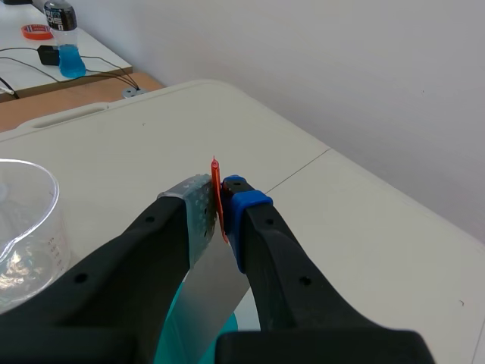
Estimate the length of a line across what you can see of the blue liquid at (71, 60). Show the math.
Physical size ~ 5.8 cm
Edge pixels: (60, 61), (81, 60)
Apparent size = sqrt((81 - 60)**2 + (61 - 60)**2) = 21 px
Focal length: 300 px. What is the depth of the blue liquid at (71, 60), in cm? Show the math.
Depth = focal length * physical size / apparent size = 300 * 5.8 / 21 = 82.9 cm
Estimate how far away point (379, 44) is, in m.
0.472
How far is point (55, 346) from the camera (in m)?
0.041
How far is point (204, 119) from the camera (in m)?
0.464
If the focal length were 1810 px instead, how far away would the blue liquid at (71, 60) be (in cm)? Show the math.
Depth = focal length * physical size / apparent size = 1810 * 5.8 / 21 = 499.9 cm
